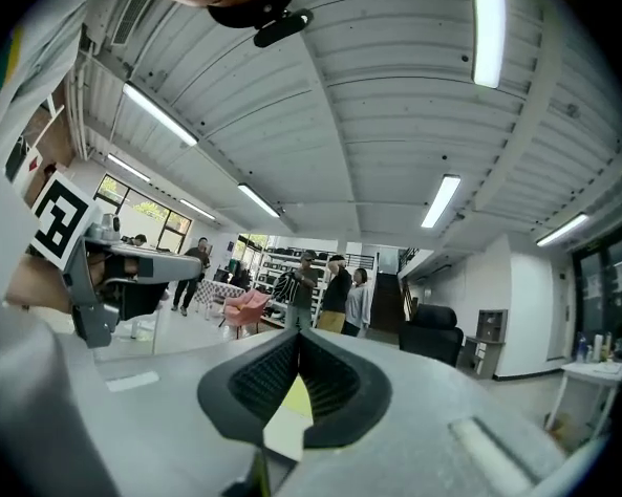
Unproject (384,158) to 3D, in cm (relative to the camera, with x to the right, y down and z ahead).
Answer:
(93.6, -112.9, 177.1)

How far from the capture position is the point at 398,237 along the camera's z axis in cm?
360.2

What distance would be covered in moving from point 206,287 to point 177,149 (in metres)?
2.71

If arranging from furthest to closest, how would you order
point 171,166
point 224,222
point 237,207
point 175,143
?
point 224,222
point 237,207
point 171,166
point 175,143

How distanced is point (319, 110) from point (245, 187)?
62.62 inches

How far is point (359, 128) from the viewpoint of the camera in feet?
4.81

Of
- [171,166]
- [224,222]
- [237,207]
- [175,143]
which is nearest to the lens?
[175,143]

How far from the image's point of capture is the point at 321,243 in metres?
5.34

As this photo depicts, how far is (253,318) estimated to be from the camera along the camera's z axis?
248.2 cm

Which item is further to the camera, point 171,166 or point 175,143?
point 171,166

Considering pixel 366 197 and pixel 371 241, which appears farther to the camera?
pixel 371 241

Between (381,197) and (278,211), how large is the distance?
6.898 ft

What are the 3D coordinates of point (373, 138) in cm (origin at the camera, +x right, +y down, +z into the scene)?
(72.8, -124.3, 154.8)

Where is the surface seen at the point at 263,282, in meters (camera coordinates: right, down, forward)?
(-1.226, 0.891, 3.961)

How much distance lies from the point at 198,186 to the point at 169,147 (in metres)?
1.28

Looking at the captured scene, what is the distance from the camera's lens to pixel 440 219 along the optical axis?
2556 mm

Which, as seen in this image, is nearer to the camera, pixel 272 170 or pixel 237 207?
pixel 272 170

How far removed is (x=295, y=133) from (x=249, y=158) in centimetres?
96.3

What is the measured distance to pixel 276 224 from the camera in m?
4.57

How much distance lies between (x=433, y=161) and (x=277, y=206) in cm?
303.4

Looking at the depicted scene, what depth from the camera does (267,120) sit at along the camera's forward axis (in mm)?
1542

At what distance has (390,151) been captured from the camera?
1.64m

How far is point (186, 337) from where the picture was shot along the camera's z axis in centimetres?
171.7
